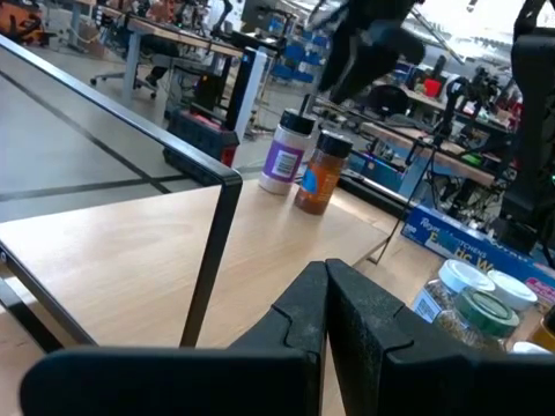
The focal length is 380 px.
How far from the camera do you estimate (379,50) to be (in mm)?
384

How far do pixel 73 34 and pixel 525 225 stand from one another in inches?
188.30

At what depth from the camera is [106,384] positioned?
34 mm

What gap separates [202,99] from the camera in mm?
3508

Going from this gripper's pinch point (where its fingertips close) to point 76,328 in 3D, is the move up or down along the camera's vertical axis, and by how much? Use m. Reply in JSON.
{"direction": "down", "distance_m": 0.052}

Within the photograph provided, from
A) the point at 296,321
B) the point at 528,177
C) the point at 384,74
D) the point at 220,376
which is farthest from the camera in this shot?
the point at 528,177

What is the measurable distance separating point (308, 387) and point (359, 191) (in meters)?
0.797

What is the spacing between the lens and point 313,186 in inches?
19.03

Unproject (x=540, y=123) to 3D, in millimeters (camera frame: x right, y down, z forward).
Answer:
(378, -122, 524)

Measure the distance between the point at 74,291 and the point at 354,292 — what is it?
22.6 centimetres

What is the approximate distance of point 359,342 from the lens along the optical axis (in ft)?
0.227

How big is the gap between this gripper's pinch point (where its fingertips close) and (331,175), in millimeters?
377

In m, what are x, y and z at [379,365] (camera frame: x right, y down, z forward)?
(0.016, 0.025, 0.059)

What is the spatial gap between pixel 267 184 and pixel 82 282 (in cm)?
29.7

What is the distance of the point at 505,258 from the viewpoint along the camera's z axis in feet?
1.854

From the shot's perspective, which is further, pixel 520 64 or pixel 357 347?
pixel 520 64

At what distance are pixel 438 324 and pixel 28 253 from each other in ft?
1.031

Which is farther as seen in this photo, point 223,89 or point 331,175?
point 223,89

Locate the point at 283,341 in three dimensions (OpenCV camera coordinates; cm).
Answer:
(0.1, 2.1, 6.0)

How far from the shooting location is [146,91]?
362.6 centimetres

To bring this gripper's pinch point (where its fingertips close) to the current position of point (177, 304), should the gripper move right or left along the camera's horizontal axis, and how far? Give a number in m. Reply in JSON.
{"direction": "left", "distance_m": 0.084}

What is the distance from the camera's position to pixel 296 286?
8.5cm

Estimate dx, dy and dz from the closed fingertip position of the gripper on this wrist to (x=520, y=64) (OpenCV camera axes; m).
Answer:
(0.324, -0.219, 0.396)

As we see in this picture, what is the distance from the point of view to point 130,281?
27.2 centimetres

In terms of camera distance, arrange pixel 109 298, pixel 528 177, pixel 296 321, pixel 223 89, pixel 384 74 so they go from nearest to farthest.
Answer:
1. pixel 296 321
2. pixel 109 298
3. pixel 384 74
4. pixel 528 177
5. pixel 223 89

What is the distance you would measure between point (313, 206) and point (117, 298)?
0.964ft

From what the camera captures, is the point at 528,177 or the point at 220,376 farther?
the point at 528,177
